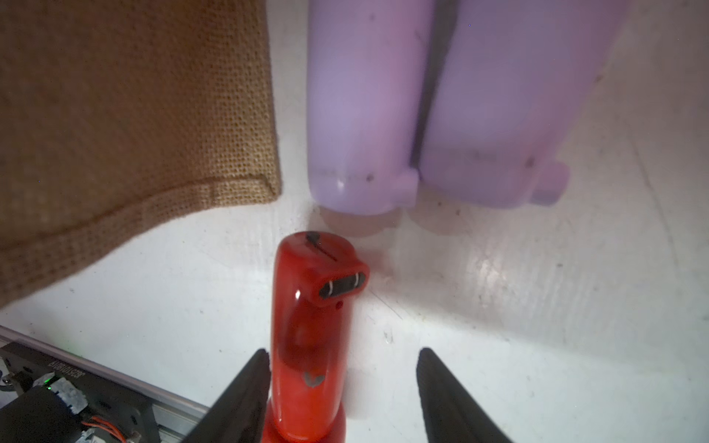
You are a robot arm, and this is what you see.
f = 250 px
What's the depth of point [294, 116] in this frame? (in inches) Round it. ~4 in.
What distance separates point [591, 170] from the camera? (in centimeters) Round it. ~8 cm.
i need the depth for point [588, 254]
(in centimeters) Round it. ~9 cm.
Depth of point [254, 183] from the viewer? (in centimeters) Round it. ~12 cm.
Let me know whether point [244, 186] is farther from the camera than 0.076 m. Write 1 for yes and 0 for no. 1
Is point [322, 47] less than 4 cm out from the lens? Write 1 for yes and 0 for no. 0
